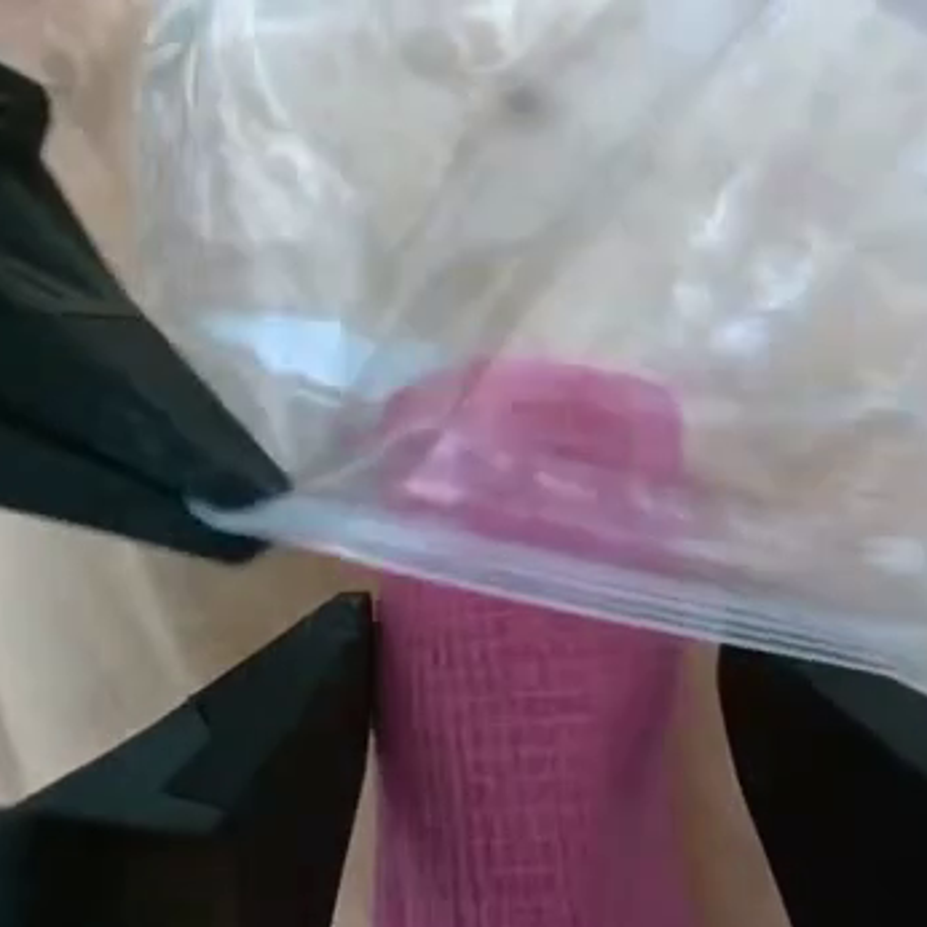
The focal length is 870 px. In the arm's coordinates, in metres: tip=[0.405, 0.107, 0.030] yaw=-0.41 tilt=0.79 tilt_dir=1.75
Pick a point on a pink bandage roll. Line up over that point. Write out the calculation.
Pink bandage roll: at (531, 872)
Where the gripper would land: (557, 633)
Error right in the picture: about -0.002 m
Error up in the picture: about -0.027 m
Picture right, in the arm's axes = (cos(yaw), sin(yaw)) = (cos(-0.41), sin(-0.41)) = (0.917, -0.399)
Picture up, in the arm's axes = (-sin(yaw), cos(yaw)) = (0.399, 0.917)
Move = error right * picture right + error up * picture up = -0.002 * (0.917, -0.399) + (-0.027) * (0.399, 0.917) = (-0.013, -0.024) m
Goal = tip + move = (0.405, 0.107) + (-0.013, -0.024) = (0.392, 0.083) m
Distance to move = sqrt((-0.013)^2 + (-0.024)^2) = 0.027 m
Lined up before the move (within 0.02 m)? 0.027 >= 0.02, so no
